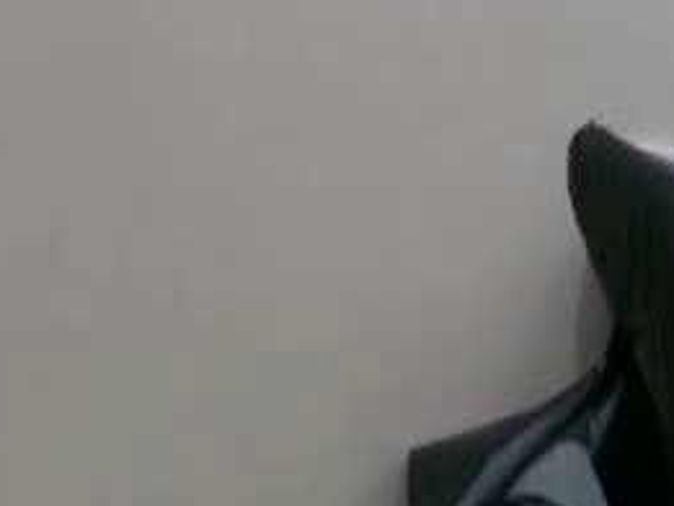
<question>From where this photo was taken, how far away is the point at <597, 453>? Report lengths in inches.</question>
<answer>Approx. 19.1 inches</answer>
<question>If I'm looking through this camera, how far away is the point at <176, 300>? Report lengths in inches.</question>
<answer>Approx. 18.8 inches</answer>
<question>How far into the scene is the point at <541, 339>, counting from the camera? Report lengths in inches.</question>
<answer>Approx. 20.8 inches</answer>
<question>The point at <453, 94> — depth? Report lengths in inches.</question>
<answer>Approx. 19.9 inches</answer>
